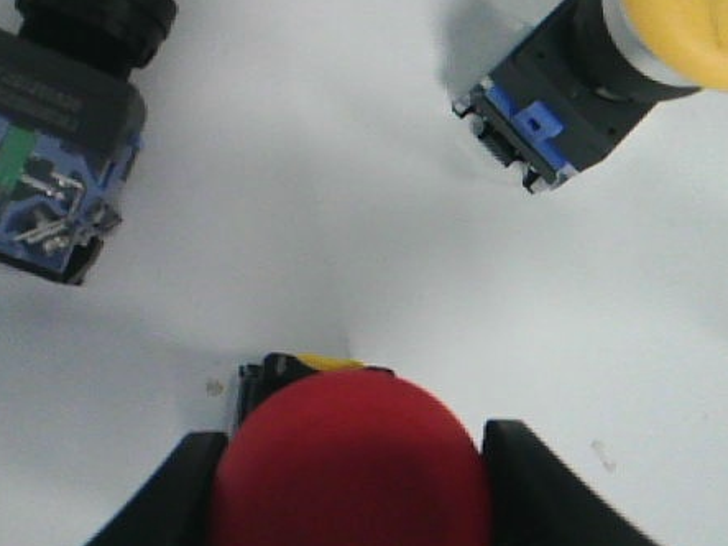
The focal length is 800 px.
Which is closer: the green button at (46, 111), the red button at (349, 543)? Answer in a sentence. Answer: In this photo, of the green button at (46, 111) and the red button at (349, 543), the one closer to the camera is the red button.
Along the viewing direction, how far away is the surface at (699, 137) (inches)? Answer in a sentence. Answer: The surface at (699, 137) appears at a camera distance of 9 in.
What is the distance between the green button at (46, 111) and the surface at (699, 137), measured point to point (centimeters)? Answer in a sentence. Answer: The real-world distance between the green button at (46, 111) and the surface at (699, 137) is approximately 17 cm.
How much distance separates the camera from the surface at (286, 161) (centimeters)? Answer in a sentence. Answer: The surface at (286, 161) is at a depth of 20 cm.
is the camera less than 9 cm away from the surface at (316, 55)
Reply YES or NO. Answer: NO.
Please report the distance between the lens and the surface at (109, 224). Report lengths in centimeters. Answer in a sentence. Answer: The range from the camera to the surface at (109, 224) is 18 cm.
